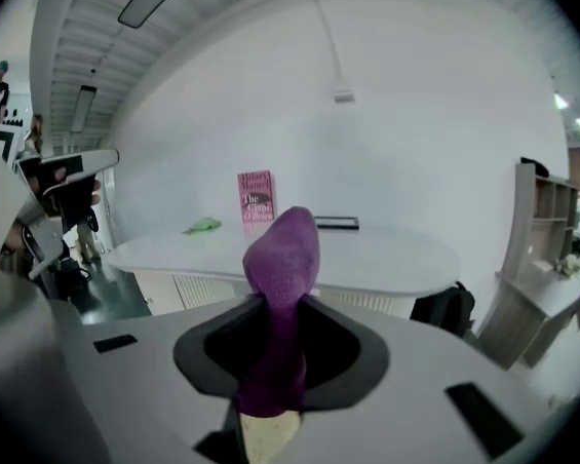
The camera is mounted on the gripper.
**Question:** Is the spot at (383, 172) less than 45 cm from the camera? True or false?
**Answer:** False

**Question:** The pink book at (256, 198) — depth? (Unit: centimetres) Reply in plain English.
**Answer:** That's 71.2 cm.

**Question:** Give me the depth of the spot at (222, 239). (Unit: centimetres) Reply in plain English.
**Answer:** 50.7 cm or so.

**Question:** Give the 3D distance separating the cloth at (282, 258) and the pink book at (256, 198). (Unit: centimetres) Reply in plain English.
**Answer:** Close to 65.2 cm.

